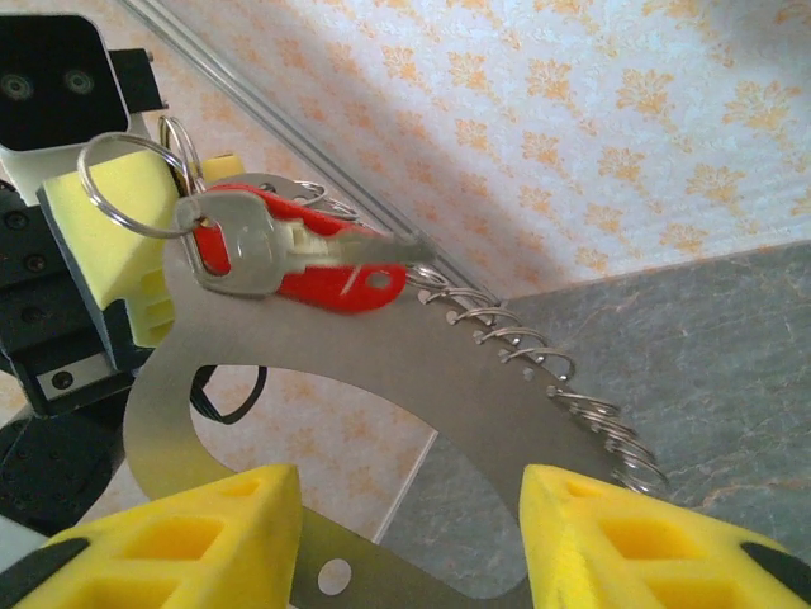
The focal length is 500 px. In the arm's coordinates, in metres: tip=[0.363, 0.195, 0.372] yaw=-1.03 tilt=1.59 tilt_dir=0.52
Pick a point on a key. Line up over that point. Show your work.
Key: pixel (298, 260)
Going straight down, the gripper lands: below the image
Gap right in the image ≈ 0.005 m
Gap up in the image ≈ 0.038 m
Image right, in the arm's axes = (cos(yaw), sin(yaw)) = (cos(-1.03), sin(-1.03)) = (0.515, -0.857)
Image up, in the arm's axes = (-sin(yaw), cos(yaw)) = (0.857, 0.515)
Move = gap right × image right + gap up × image up = 0.005 × (0.515, -0.857) + 0.038 × (0.857, 0.515) = (0.035, 0.015) m
Goal = tip + move = (0.363, 0.195) + (0.035, 0.015) = (0.398, 0.210) m
Length of the move = √(0.035² + 0.015²) = 0.038 m
Lined up already (within 0.02 m)? 0.038 ≥ 0.02, so no
